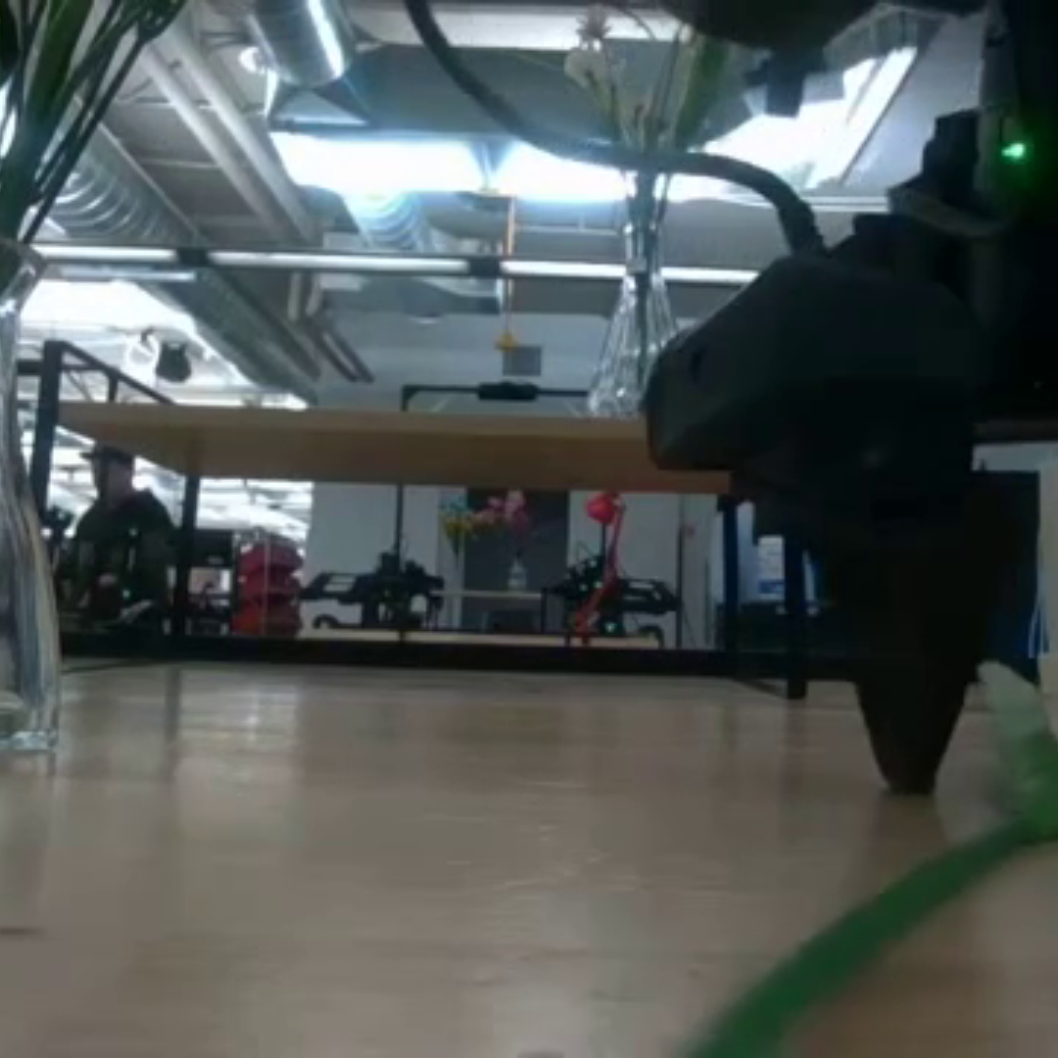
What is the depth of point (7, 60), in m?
0.464
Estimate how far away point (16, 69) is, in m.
0.467
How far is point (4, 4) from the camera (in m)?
0.461
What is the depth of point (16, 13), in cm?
46.4
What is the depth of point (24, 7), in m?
0.464
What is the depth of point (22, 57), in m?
0.470
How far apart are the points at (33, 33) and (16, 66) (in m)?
0.022
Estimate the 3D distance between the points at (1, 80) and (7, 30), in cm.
3.5
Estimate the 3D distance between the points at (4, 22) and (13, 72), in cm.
2.7
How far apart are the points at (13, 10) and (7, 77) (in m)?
0.033
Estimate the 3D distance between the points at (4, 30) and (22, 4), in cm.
2.0
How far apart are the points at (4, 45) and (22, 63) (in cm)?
1.3
